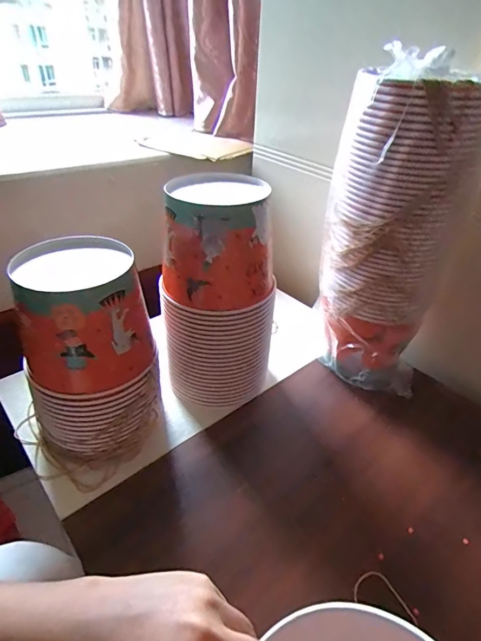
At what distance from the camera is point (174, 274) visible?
1.631 feet

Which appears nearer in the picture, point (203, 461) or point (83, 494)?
point (83, 494)

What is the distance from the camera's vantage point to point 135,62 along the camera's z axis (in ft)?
5.277

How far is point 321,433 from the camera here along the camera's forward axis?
0.567 metres

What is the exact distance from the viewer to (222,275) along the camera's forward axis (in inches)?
18.78

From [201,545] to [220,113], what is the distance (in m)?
1.114

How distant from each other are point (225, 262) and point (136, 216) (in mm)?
606

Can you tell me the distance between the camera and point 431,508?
478mm

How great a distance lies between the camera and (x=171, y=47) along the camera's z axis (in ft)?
4.942

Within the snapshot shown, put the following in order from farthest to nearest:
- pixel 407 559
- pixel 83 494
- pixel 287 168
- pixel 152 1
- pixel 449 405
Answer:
pixel 152 1 > pixel 287 168 > pixel 449 405 > pixel 83 494 > pixel 407 559

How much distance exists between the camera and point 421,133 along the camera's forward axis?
16.96 inches

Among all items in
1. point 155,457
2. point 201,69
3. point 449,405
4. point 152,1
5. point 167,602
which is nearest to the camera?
point 167,602

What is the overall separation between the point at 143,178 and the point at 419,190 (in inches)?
25.33

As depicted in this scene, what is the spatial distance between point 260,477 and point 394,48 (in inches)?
20.93

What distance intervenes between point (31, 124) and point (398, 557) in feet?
4.313

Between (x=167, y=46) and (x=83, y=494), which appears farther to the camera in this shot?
(x=167, y=46)

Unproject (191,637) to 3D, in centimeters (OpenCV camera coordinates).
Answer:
(-2.8, 17.9, 22.1)

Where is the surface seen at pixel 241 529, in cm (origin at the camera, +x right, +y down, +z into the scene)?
(0.2, 24.4, 45.5)

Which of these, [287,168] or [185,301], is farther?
[287,168]

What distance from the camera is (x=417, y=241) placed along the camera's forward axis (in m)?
0.501

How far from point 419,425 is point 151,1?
1.715 m

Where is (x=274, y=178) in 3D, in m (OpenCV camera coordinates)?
(0.091, -0.382, 1.050)

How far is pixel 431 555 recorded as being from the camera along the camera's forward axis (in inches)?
17.13
